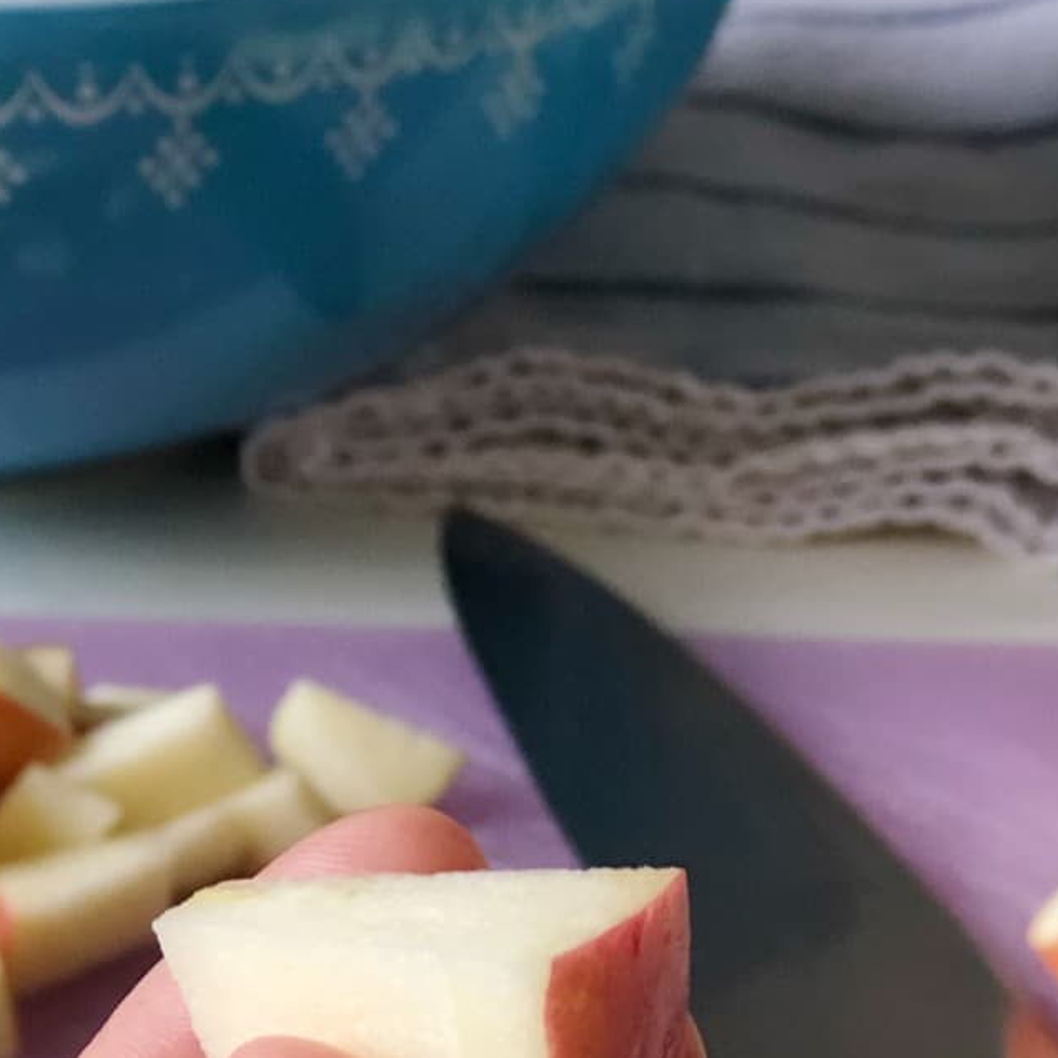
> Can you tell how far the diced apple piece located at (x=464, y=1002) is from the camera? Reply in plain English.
Close to 262 mm.
